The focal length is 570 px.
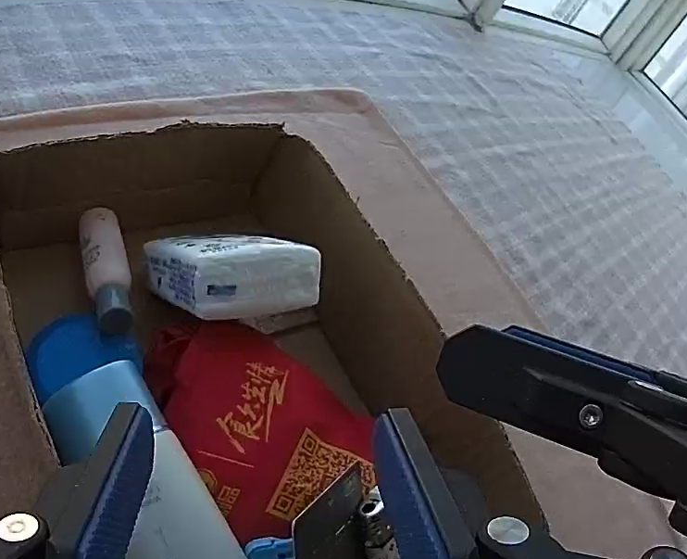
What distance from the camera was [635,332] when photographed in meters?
0.49

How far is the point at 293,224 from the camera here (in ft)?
1.02

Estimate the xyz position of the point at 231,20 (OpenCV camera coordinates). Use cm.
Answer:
(-9.8, -23.9, 48.2)

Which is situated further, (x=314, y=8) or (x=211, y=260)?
(x=314, y=8)

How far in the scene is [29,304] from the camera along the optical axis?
0.757 feet

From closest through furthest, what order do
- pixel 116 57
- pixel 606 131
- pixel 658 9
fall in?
1. pixel 116 57
2. pixel 606 131
3. pixel 658 9

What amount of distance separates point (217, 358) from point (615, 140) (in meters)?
0.82

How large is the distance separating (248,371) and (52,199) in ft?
0.41

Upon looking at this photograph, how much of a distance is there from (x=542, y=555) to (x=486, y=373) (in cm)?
6.0

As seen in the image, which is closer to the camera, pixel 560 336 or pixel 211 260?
pixel 211 260

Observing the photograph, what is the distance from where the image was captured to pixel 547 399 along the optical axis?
12.0 centimetres

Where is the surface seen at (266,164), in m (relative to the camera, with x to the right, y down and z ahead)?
(-0.042, -0.063, 0.309)

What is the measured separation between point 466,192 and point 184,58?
25.8 centimetres

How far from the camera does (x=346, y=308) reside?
0.29 meters

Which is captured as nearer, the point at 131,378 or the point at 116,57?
the point at 131,378

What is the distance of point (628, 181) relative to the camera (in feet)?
2.43

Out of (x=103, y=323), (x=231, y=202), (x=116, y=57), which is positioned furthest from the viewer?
(x=116, y=57)

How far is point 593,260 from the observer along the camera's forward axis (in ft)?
1.74

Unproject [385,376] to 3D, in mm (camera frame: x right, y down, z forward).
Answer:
(21, 48, 280)

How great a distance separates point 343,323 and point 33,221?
0.16 meters

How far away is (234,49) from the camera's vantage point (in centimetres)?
45.2

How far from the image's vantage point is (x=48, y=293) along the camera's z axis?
0.24 m

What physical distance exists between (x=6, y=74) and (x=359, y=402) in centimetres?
30.7
